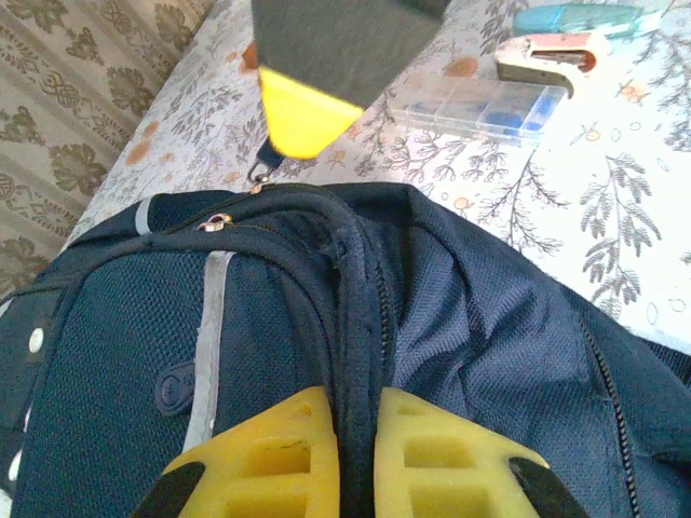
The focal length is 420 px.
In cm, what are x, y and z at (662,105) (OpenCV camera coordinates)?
(18.8, -9.3, 25.0)

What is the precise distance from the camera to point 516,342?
13.4 cm

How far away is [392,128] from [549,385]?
0.852ft

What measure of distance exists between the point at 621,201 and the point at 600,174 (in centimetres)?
2.3

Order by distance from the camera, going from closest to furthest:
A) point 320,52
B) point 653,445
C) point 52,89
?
1. point 320,52
2. point 653,445
3. point 52,89

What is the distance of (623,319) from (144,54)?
0.676 m

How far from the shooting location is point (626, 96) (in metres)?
0.264

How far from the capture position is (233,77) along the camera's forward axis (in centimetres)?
51.8

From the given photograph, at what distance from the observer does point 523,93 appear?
0.920ft

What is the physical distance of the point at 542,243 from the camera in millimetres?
239

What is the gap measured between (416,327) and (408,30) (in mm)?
86

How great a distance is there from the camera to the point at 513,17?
34.9cm

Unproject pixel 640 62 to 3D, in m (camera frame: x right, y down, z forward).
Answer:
(0.190, -0.129, 0.271)

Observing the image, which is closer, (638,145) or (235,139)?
(638,145)

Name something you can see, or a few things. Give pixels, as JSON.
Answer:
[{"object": "clear box", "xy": [481, 109]}]

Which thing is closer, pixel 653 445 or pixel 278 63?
pixel 278 63

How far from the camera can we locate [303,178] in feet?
1.181

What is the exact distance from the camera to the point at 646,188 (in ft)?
0.751
